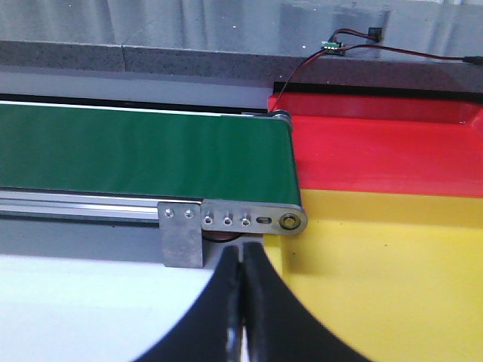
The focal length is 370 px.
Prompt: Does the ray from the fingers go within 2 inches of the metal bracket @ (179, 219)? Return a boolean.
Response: False

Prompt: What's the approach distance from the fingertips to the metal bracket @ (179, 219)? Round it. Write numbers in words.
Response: Six inches

